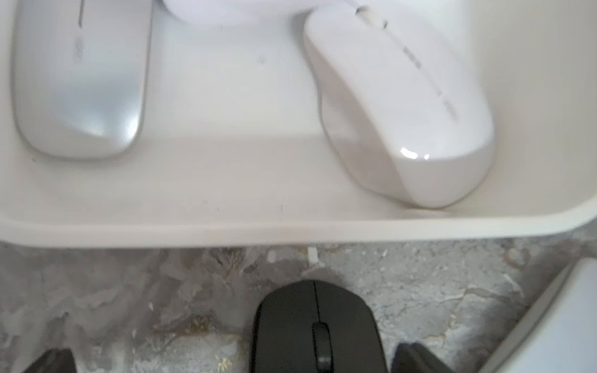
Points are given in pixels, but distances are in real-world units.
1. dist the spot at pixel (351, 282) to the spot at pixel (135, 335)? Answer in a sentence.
The spot at pixel (135, 335) lies at a distance from the spot at pixel (351, 282) of about 9.9 cm.
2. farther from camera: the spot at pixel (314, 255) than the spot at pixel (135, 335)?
yes
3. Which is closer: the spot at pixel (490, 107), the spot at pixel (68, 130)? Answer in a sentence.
From the camera's viewpoint, the closer of the spot at pixel (490, 107) and the spot at pixel (68, 130) is the spot at pixel (68, 130).
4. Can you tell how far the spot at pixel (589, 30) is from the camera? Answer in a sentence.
The scene depth at the spot at pixel (589, 30) is 14.7 cm.
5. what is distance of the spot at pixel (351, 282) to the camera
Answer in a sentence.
The camera sees the spot at pixel (351, 282) at a depth of 17.6 cm.
